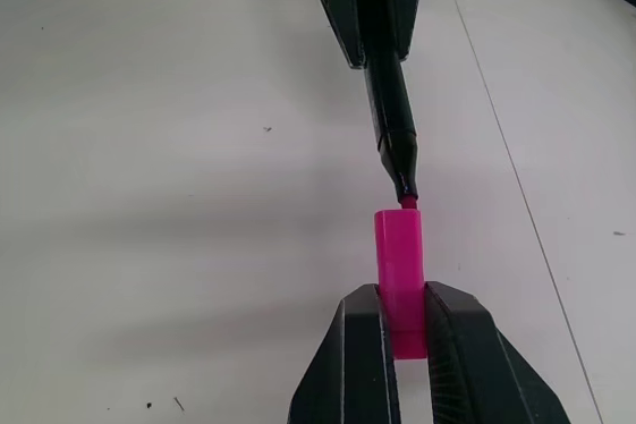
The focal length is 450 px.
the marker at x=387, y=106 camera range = 0.136 m.
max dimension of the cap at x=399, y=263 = 0.033 m.
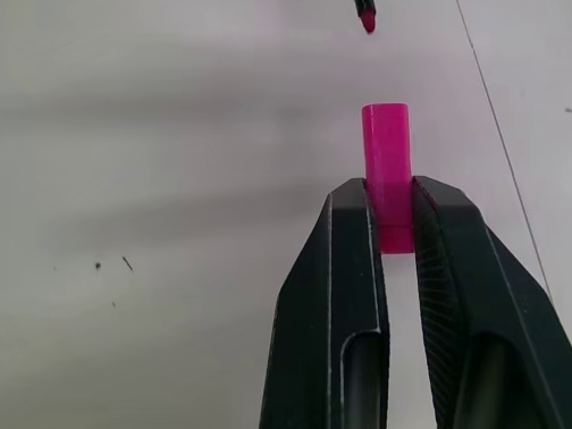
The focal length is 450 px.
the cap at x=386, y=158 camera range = 0.098 m.
